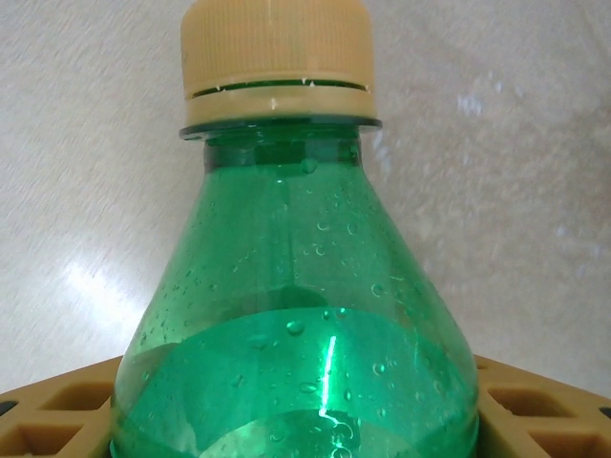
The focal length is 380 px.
Depth comparison of point (459, 360) and point (105, 138): the farther is point (105, 138).
The camera sees point (428, 89) at a depth of 9 cm.
Point (231, 385) lies at roughly 5 cm from the camera.
From where the picture was taken, point (56, 57) is about 9 cm away.
Looking through the camera, point (354, 54) is about 7 cm away.
The distance from the camera to point (496, 72) is 9 cm.
